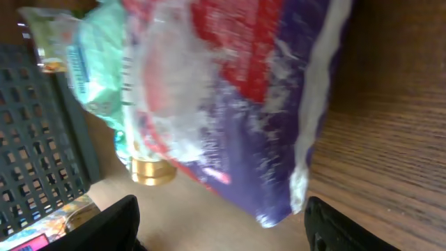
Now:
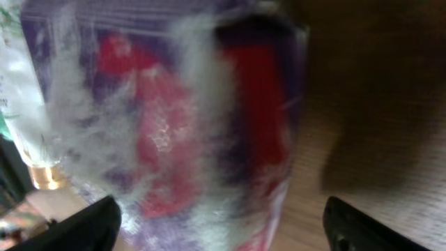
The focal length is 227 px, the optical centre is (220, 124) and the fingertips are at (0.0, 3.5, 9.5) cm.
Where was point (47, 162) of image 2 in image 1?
[152, 157]
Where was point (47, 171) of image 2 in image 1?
[148, 166]
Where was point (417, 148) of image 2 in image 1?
out of view
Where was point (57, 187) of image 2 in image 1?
[154, 185]
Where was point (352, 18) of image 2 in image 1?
out of view
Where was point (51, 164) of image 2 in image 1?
[157, 159]
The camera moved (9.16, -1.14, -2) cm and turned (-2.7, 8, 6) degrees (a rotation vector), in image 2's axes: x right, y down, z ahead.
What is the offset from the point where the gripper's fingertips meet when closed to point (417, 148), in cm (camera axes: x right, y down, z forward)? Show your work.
Same point in image 1: out of view, so can't triangulate
Depth ~ 7.9 cm
Right of the camera = (x - centre x) * depth / focal length = (417 - 220) * 7.9 / 227 = 6.9 cm
Down from the camera = (y - centre y) * depth / focal length = (148 - 124) * 7.9 / 227 = 0.8 cm
From the fingertips = (right, down, depth) - fingertips = (6.9, 0.8, 7.9) - (0.0, 3.5, 9.5) = (6.9, -2.7, -1.6) cm
Would the fingertips close on that exact spot? no
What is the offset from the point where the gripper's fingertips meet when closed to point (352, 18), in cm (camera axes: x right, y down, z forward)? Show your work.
Same point in image 1: out of view, so can't triangulate
Depth ~ 7.5 cm
Right of the camera = (x - centre x) * depth / focal length = (352 - 220) * 7.5 / 227 = 4.4 cm
Down from the camera = (y - centre y) * depth / focal length = (18 - 124) * 7.5 / 227 = -3.5 cm
From the fingertips = (right, down, depth) - fingertips = (4.4, -3.5, 7.5) - (0.0, 3.5, 9.5) = (4.4, -7.0, -2.0) cm
Would the fingertips close on that exact spot? no
